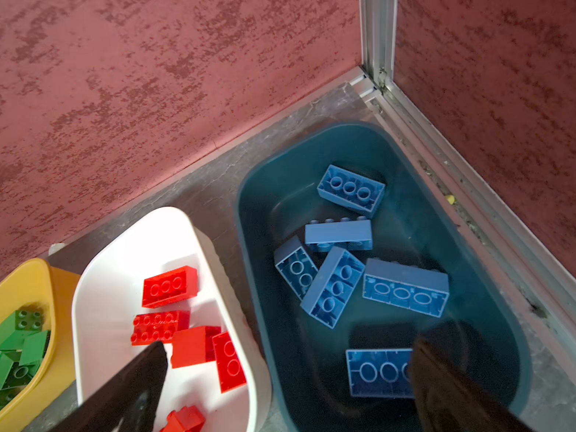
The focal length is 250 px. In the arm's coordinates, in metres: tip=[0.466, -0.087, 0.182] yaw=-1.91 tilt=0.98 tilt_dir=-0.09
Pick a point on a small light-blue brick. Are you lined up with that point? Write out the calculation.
Small light-blue brick: at (294, 264)
Going straight down, the gripper lands at: (342, 351)
Error right in the image: about -0.036 m
Error up in the image: about 0.074 m
Image right, in the arm's axes = (cos(yaw), sin(yaw)) = (cos(-1.91), sin(-1.91)) = (-0.333, -0.943)
Image up, in the arm's axes = (-sin(yaw), cos(yaw)) = (0.943, -0.333)
Move = error right * image right + error up * image up = -0.036 * (-0.333, -0.943) + 0.074 * (0.943, -0.333) = (0.082, 0.009) m
Goal = tip + move = (0.466, -0.087) + (0.082, 0.009) = (0.548, -0.078) m
Distance to move = sqrt(0.082^2 + 0.009^2) = 0.082 m
Lined up (within 0.02 m)? 0.082 >= 0.02, so no
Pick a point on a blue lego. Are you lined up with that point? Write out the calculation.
Blue lego: at (410, 288)
Going straight down, the gripper lands at: (342, 351)
Error right in the image: about 0.066 m
Error up in the image: about 0.044 m
Image right, in the arm's axes = (cos(yaw), sin(yaw)) = (cos(-1.91), sin(-1.91)) = (-0.333, -0.943)
Image up, in the arm's axes = (-sin(yaw), cos(yaw)) = (0.943, -0.333)
Move = error right * image right + error up * image up = 0.066 * (-0.333, -0.943) + 0.044 * (0.943, -0.333) = (0.020, -0.077) m
Goal = tip + move = (0.466, -0.087) + (0.020, -0.077) = (0.486, -0.164) m
Distance to move = sqrt(0.020^2 + (-0.077)^2) = 0.080 m
Lined up (within 0.02 m)? 0.080 >= 0.02, so no
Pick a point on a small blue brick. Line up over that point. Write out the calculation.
Small blue brick: at (346, 188)
Going straight down, the gripper lands at: (342, 351)
Error right in the image: about 0.025 m
Error up in the image: about 0.150 m
Image right, in the arm's axes = (cos(yaw), sin(yaw)) = (cos(-1.91), sin(-1.91)) = (-0.333, -0.943)
Image up, in the arm's axes = (-sin(yaw), cos(yaw)) = (0.943, -0.333)
Move = error right * image right + error up * image up = 0.025 * (-0.333, -0.943) + 0.150 * (0.943, -0.333) = (0.133, -0.074) m
Goal = tip + move = (0.466, -0.087) + (0.133, -0.074) = (0.599, -0.161) m
Distance to move = sqrt(0.133^2 + (-0.074)^2) = 0.152 m
Lined up before moving (within 0.02 m)? 0.152 >= 0.02, so no
